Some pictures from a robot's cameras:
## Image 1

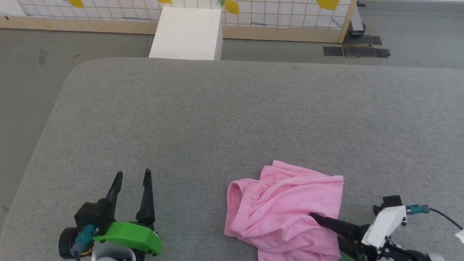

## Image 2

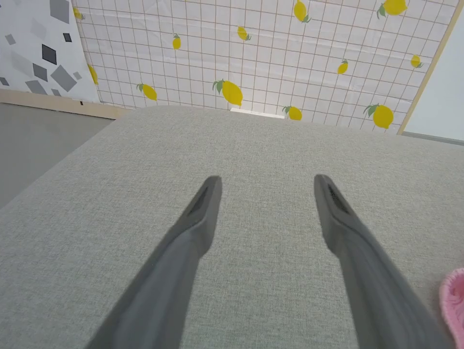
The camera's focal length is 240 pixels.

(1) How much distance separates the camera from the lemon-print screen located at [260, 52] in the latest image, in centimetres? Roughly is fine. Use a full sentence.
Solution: The camera is separated from the lemon-print screen located at [260, 52] in the latest image by 76 cm.
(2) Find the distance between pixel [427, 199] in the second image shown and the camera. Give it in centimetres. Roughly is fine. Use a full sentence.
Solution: The distance from the camera to pixel [427, 199] in the second image shown is 25 cm.
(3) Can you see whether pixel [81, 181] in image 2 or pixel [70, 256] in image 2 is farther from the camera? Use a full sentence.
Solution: Out of pixel [81, 181] in image 2 and pixel [70, 256] in image 2, the one further from the camera is pixel [81, 181] in image 2.
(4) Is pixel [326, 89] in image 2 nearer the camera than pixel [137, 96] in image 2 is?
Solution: Yes.
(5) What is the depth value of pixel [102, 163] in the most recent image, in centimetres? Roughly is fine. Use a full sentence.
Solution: Along the camera's viewing axis, pixel [102, 163] in the most recent image is 30 cm out.
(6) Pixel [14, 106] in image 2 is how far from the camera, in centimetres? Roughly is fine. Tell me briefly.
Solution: The depth at pixel [14, 106] in image 2 is 111 cm.
